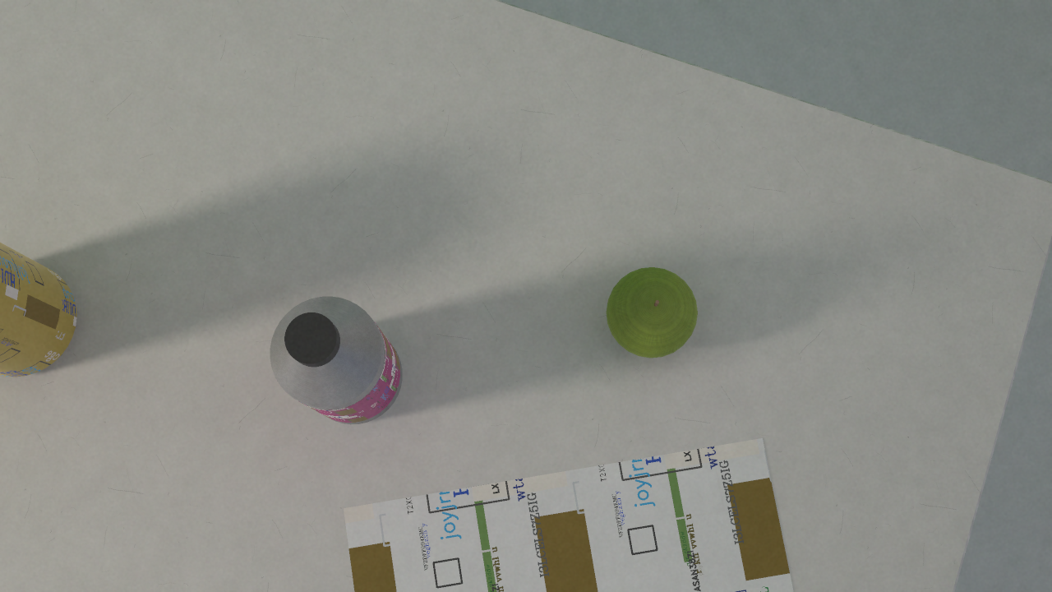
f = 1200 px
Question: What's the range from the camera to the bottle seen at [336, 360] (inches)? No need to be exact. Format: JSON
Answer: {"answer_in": 28}

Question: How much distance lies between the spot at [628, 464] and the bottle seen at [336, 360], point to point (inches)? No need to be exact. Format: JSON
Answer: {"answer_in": 9}

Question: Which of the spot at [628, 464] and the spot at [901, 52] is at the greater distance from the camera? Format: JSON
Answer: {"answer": "spot at [901, 52]"}

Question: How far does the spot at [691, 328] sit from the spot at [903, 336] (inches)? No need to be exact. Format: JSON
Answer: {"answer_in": 6}

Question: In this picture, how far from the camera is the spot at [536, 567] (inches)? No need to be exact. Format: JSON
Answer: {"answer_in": 33}

